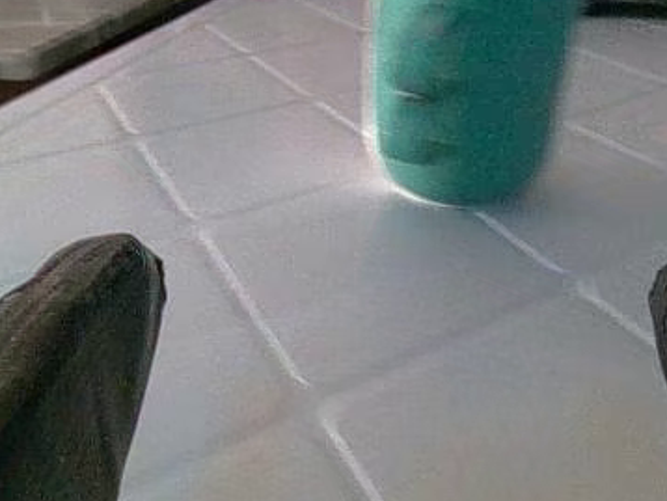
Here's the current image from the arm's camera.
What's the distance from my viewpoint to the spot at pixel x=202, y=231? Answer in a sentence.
The camera depth at the spot at pixel x=202, y=231 is 294 mm.
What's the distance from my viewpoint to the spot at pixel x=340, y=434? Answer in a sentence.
The camera depth at the spot at pixel x=340, y=434 is 199 mm.
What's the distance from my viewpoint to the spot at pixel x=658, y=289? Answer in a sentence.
The camera depth at the spot at pixel x=658, y=289 is 101 mm.
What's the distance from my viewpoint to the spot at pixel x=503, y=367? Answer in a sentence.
The camera depth at the spot at pixel x=503, y=367 is 224 mm.
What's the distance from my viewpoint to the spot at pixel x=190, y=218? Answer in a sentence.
The camera depth at the spot at pixel x=190, y=218 is 303 mm.
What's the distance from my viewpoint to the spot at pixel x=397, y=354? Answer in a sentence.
The camera depth at the spot at pixel x=397, y=354 is 229 mm.
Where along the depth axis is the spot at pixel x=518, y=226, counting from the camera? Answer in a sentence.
The camera depth at the spot at pixel x=518, y=226 is 302 mm.
